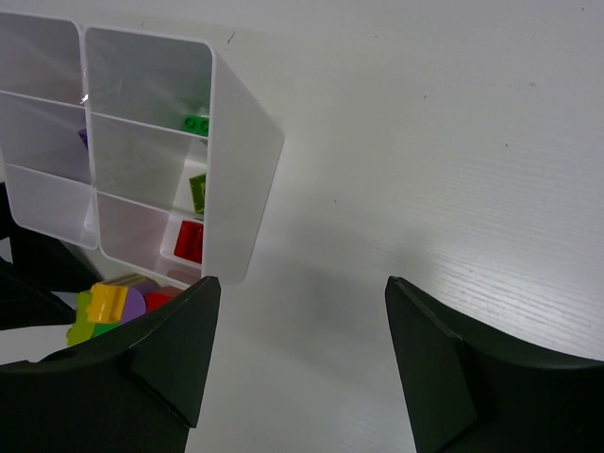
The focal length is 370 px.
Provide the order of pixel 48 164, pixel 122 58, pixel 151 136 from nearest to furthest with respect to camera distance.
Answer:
pixel 122 58, pixel 151 136, pixel 48 164

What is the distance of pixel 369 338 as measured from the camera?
0.960ft

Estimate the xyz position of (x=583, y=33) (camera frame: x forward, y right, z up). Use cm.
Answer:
(27.4, 20.5, 14.7)

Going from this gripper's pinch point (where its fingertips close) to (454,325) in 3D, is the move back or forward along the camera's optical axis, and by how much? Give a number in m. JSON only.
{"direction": "back", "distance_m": 0.056}

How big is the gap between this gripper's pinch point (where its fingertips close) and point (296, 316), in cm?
16.8

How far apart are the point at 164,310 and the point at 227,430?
259mm

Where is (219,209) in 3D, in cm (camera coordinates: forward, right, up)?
(24.3, -5.9, 1.4)

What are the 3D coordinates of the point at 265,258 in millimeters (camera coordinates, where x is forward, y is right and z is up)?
(320, -37, -23)

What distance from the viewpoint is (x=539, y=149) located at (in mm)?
274

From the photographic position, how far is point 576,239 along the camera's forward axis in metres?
0.263

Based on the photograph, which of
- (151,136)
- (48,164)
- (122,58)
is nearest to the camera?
(122,58)

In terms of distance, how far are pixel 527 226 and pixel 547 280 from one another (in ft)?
0.134

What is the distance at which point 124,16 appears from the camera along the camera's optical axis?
0.386 meters

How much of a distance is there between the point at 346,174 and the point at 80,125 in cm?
23.5

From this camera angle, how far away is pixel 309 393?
30.1 cm

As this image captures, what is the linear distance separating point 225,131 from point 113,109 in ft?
0.298

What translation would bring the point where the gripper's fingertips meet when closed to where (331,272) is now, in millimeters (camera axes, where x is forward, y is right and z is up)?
(156, 21, -12)

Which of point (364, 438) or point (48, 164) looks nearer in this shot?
point (364, 438)

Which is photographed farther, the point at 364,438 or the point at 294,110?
the point at 294,110

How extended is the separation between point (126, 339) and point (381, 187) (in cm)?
24.6

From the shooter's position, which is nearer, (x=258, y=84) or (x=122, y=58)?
(x=122, y=58)

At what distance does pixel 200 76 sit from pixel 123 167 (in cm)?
8.8

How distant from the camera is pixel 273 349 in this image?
1.023 feet

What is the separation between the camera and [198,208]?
0.315 meters

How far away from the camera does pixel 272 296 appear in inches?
12.44

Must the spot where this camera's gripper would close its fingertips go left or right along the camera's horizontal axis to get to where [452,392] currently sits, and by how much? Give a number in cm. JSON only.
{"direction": "right", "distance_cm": 3.6}

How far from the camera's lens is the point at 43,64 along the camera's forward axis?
0.963 ft
